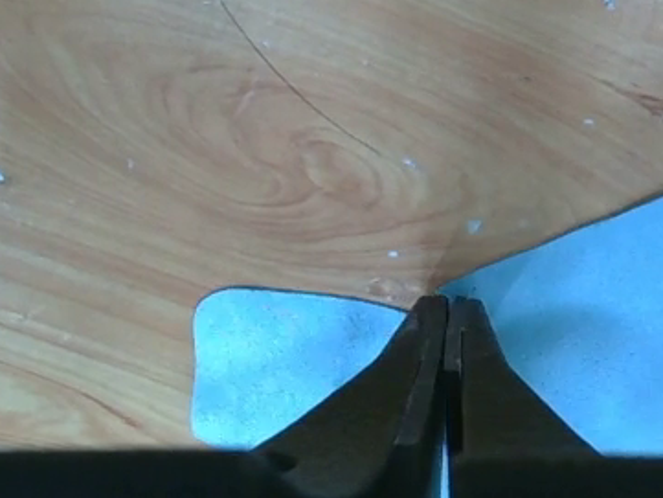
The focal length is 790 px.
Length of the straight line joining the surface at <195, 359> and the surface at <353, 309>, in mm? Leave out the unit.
36
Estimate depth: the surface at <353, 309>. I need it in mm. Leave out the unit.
154
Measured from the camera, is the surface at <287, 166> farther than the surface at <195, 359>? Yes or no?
No.
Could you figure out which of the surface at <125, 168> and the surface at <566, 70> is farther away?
surface at <125, 168>
